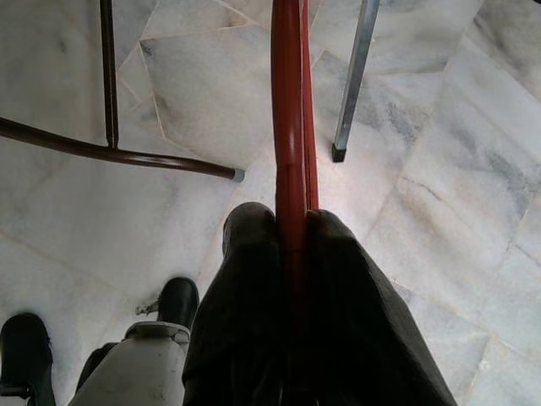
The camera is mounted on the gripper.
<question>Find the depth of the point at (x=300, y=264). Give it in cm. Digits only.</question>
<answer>7.6</answer>
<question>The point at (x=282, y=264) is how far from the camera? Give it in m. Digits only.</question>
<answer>0.075</answer>
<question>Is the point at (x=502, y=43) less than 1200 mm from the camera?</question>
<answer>yes</answer>
